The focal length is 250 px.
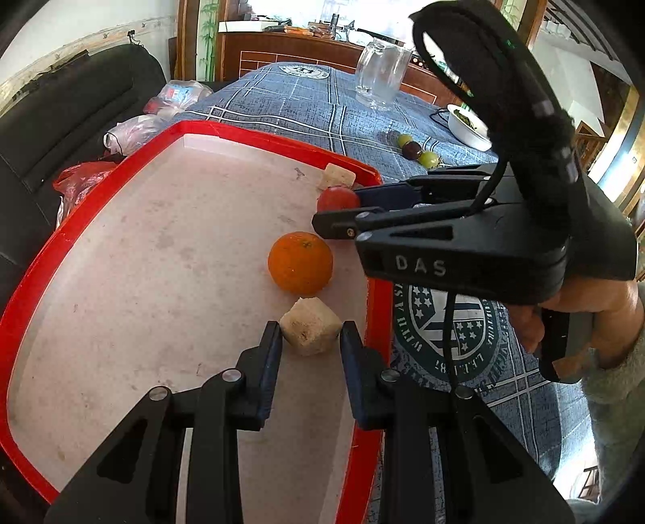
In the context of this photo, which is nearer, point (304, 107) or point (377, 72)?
point (304, 107)

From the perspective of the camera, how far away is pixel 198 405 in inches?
2.37

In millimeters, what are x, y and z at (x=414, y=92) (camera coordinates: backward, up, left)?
(-893, 817, -494)

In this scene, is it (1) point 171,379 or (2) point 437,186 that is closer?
(1) point 171,379

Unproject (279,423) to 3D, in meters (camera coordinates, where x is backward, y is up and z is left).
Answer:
(-0.099, -0.075, 0.014)

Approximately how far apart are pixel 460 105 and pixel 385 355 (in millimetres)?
1364

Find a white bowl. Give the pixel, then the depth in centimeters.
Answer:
(469, 127), 37.0 centimeters

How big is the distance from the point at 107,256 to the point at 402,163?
0.320 metres

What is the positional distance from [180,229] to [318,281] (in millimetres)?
99

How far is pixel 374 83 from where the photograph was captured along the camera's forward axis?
1.193ft

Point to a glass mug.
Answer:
(380,83)

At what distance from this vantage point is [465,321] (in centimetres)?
16.3

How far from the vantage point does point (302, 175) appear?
0.214 m

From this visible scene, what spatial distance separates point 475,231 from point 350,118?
298mm

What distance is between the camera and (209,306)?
126 mm

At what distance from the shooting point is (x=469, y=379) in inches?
5.35

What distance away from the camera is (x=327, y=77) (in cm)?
46.5

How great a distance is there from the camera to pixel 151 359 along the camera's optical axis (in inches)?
3.91

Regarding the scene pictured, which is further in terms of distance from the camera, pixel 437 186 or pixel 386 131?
pixel 386 131
